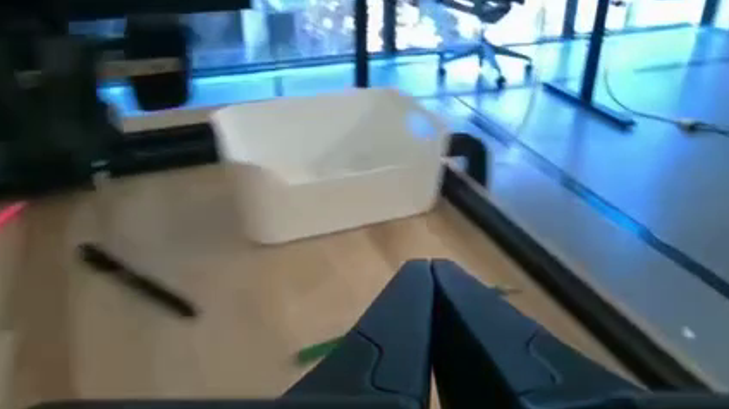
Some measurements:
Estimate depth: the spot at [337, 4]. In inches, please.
About 131.2 inches

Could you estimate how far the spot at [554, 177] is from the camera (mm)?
About 2363 millimeters

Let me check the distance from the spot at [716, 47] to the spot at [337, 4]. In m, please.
About 2.936 meters

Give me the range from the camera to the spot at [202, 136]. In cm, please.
About 63.4 centimeters

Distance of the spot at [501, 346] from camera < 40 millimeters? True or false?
False

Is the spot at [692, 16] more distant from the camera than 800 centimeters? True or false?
False

